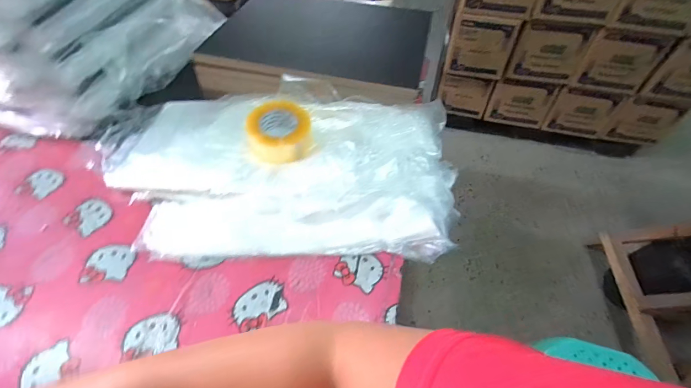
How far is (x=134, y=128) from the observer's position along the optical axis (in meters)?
0.741

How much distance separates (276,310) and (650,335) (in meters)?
1.315

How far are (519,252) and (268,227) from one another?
4.225ft

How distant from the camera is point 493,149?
72.97 inches

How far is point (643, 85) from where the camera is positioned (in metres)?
1.440

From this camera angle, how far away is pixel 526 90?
5.513 feet

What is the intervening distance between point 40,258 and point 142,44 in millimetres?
524

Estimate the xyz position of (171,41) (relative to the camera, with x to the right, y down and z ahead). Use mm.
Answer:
(-437, -383, 865)

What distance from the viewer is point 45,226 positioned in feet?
2.052

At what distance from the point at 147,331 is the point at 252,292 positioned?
159 mm

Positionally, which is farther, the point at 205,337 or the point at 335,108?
the point at 335,108

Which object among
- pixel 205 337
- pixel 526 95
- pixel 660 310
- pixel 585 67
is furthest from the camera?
pixel 526 95

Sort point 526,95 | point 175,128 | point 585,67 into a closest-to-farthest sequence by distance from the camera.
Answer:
point 175,128
point 585,67
point 526,95

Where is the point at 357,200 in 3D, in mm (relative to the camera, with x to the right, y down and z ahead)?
(22, 12, 610)

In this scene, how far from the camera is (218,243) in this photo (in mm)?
594

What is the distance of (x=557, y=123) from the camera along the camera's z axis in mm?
1768

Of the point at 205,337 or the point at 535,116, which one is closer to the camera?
the point at 205,337

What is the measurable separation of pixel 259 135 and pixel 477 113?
1.495m

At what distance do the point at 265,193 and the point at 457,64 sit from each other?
4.469ft

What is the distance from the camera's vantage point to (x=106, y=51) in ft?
2.366

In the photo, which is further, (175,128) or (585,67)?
(585,67)

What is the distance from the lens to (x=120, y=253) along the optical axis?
58.8 cm

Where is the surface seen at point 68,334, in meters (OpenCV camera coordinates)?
(-0.412, 0.211, 0.508)
